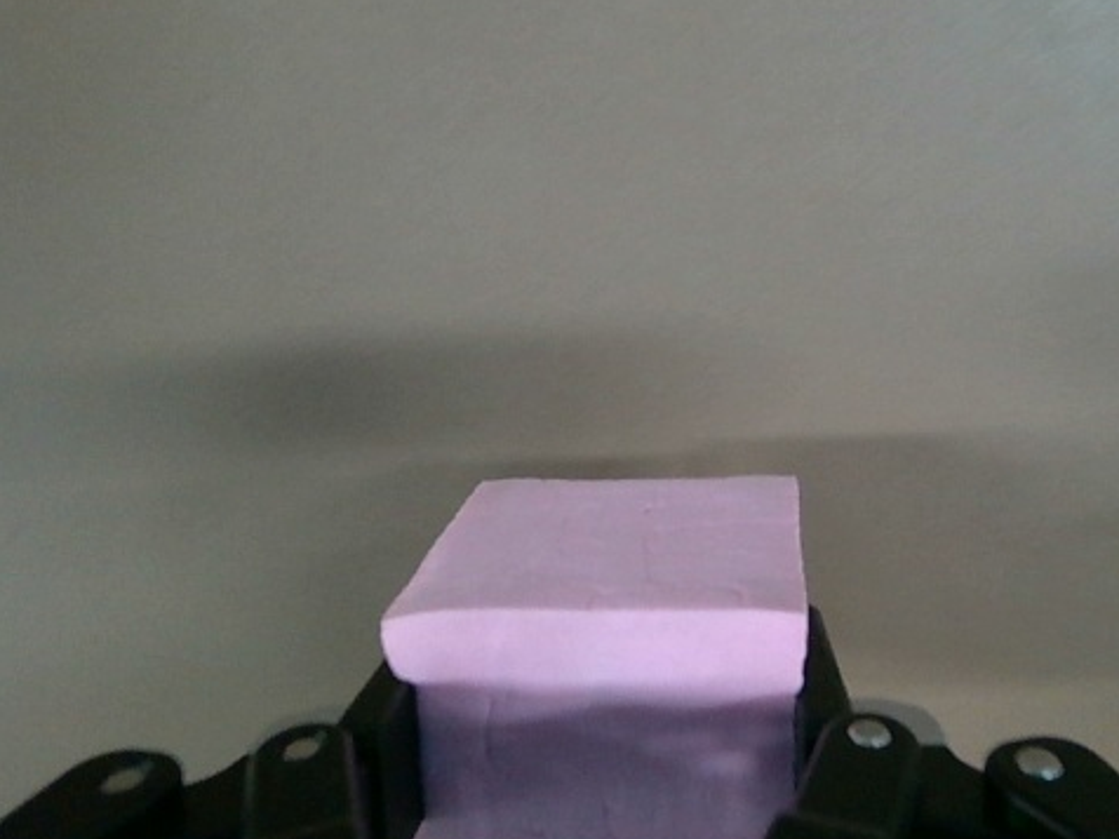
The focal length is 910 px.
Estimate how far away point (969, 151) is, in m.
0.231
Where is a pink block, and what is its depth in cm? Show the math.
Position in the image: (595, 638)
Endpoints: (398, 675), (800, 675)
Size in pixels = 800 − 398 = 402 px
Physical size ≈ 5.8 cm
Depth = focal length × physical size ÷ size in pixels = 910 × 5.8 ÷ 402 = 13.1 cm
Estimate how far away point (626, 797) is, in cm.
13.0
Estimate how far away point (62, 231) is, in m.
0.265
